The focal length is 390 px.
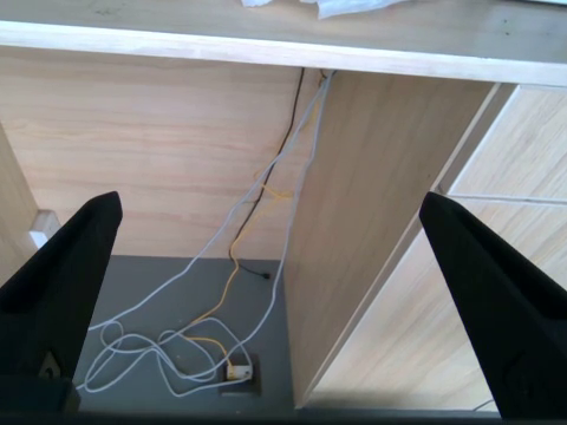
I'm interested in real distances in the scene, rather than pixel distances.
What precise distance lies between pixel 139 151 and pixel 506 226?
32.52 inches

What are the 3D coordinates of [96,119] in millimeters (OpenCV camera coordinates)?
(-443, -220, 900)

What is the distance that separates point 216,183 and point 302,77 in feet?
1.224

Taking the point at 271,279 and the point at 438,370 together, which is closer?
the point at 438,370

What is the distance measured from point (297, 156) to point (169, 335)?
0.631 metres

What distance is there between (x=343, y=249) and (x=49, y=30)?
1.985 ft

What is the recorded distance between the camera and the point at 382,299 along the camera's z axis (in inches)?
23.12

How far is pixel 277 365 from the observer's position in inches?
43.97

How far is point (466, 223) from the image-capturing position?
4.53 inches

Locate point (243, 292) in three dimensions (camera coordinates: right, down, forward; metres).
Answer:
(-0.124, 0.253, 1.236)

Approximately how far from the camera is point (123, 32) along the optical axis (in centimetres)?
23.3

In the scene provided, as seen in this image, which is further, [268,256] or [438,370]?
[268,256]

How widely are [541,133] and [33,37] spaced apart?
0.379 meters

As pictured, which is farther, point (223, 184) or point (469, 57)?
point (223, 184)

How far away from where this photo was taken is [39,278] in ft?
0.285

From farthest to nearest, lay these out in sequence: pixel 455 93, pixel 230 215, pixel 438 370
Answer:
1. pixel 230 215
2. pixel 438 370
3. pixel 455 93

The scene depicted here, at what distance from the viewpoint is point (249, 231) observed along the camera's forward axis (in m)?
1.213

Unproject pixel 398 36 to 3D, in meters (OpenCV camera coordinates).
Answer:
(0.080, -0.123, 0.284)

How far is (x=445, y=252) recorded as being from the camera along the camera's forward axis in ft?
0.398

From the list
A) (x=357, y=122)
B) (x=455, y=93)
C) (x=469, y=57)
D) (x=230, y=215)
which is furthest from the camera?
(x=230, y=215)

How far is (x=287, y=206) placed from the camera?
1.133 m

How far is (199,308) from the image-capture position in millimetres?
1181

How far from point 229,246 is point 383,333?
695 mm
